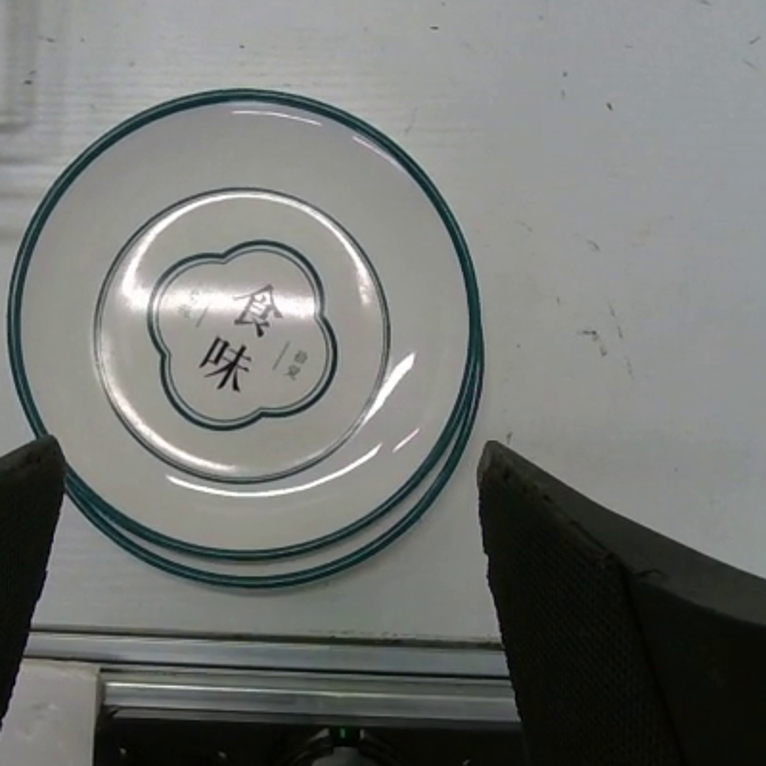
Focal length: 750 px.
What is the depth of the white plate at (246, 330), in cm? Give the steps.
True size ≈ 19.2 cm
Edges: (119, 129), (371, 520)
Apparent size = √((371 − 119)² + (520 − 129)²) = 465 px
Depth = focal length × true size ÷ apparent size = 750 × 19.2 ÷ 465 = 31.0 cm
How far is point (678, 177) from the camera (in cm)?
31.2
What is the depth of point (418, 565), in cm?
30.5
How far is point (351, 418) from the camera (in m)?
0.303
